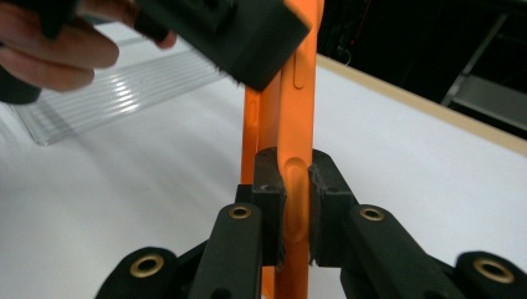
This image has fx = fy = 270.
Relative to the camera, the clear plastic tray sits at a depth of 34.6 cm.
